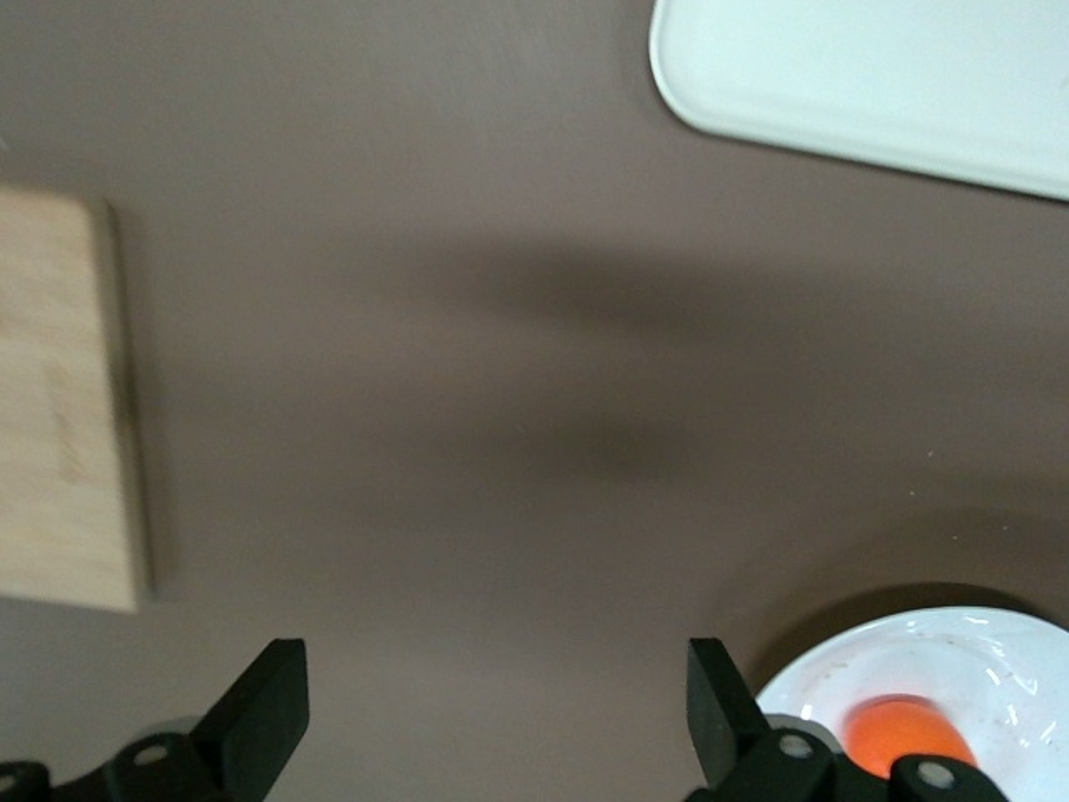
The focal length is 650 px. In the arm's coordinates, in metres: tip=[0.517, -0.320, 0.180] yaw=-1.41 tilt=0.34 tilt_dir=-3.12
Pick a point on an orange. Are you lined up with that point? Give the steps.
Orange: at (889, 727)
Going straight down, the gripper lands at: (536, 375)
Error right in the picture: about 0.209 m
Error up in the picture: about -0.214 m
Picture right, in the arm's axes = (cos(yaw), sin(yaw)) = (cos(-1.41), sin(-1.41)) = (0.160, -0.987)
Picture up, in the arm's axes = (-sin(yaw), cos(yaw)) = (0.987, 0.160)
Move = error right * picture right + error up * picture up = 0.209 * (0.160, -0.987) + (-0.214) * (0.987, 0.160) = (-0.178, -0.241) m
New position = tip + move = (0.517, -0.320) + (-0.178, -0.241) = (0.339, -0.561) m
Length of the move = sqrt((-0.178)^2 + (-0.241)^2) = 0.300 m
Lined up (within 0.02 m)? 0.300 >= 0.02, so no
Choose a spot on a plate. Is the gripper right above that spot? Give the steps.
Plate: at (993, 667)
Going straight down, the gripper lands at: (536, 375)
Error right in the picture: about 0.270 m
Error up in the picture: about -0.180 m
Picture right, in the arm's axes = (cos(yaw), sin(yaw)) = (cos(-1.41), sin(-1.41)) = (0.160, -0.987)
Picture up, in the arm's axes = (-sin(yaw), cos(yaw)) = (0.987, 0.160)
Move = error right * picture right + error up * picture up = 0.270 * (0.160, -0.987) + (-0.180) * (0.987, 0.160) = (-0.134, -0.295) m
New position = tip + move = (0.517, -0.320) + (-0.134, -0.295) = (0.383, -0.615) m
Length of the move = sqrt((-0.134)^2 + (-0.295)^2) = 0.324 m
Lined up (within 0.02 m)? 0.324 >= 0.02, so no
